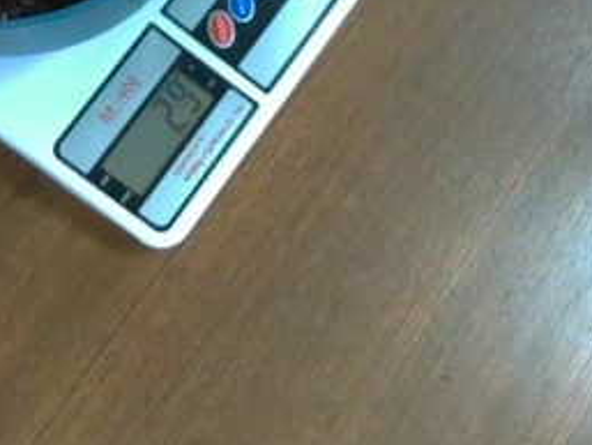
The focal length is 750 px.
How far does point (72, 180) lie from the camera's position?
0.29 m

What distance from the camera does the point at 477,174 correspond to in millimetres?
341

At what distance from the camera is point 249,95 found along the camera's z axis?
0.31 metres

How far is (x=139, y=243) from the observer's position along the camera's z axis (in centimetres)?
30.9

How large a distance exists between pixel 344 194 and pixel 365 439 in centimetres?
10.3

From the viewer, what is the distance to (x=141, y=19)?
0.30m

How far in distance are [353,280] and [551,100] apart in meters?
0.13

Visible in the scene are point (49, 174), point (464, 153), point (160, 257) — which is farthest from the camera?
point (464, 153)

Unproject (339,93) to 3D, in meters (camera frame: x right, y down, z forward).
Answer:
(0.019, -0.057, 0.338)

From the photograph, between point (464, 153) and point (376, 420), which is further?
point (464, 153)

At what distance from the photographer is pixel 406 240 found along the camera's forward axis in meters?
0.33

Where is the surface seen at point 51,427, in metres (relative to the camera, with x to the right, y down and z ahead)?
(-0.097, 0.081, 0.289)

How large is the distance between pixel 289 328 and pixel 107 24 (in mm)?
141

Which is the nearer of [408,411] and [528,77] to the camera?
[408,411]

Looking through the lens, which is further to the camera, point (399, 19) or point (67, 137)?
point (399, 19)

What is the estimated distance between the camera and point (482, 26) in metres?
0.36

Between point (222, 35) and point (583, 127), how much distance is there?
171 mm

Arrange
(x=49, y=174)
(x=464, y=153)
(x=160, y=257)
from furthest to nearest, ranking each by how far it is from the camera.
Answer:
(x=464, y=153) > (x=160, y=257) > (x=49, y=174)

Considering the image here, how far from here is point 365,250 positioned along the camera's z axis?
325mm

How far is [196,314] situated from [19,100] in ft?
0.36

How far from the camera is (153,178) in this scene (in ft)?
0.98

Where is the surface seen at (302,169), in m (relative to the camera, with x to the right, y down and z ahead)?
(0.002, -0.023, 0.327)

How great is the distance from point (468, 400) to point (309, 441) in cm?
7.0
